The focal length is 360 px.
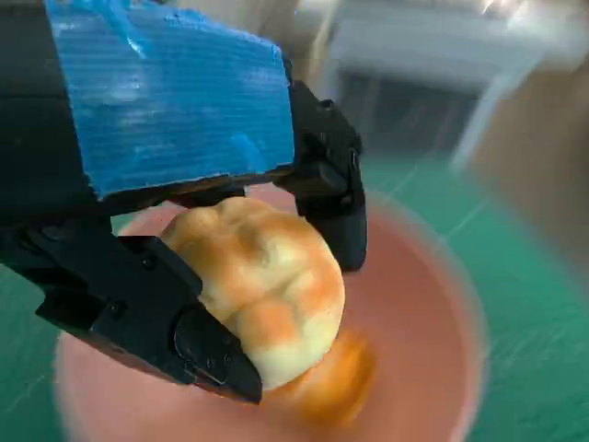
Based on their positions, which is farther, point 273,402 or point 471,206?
point 471,206

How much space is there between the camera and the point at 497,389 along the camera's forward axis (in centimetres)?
26.3

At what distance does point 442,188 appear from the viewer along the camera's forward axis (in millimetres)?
476

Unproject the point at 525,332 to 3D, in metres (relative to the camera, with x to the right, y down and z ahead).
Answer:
(0.198, 0.093, 0.305)

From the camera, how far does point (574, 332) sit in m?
0.310

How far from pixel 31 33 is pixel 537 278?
425 millimetres

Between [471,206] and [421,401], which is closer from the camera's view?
[421,401]

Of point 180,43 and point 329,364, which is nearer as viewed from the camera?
point 180,43

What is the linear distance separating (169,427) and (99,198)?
0.493 ft

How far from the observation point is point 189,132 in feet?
0.216

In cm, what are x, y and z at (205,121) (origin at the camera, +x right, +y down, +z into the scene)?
(-1.6, -1.9, 6.8)

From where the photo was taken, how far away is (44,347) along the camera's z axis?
0.258 metres

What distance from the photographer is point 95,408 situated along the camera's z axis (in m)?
0.145

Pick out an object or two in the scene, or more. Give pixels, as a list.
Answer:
- round golden bread roll [262, 281]

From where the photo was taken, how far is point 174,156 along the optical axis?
0.211 feet

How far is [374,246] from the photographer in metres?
0.262

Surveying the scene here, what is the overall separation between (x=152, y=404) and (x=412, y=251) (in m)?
0.175
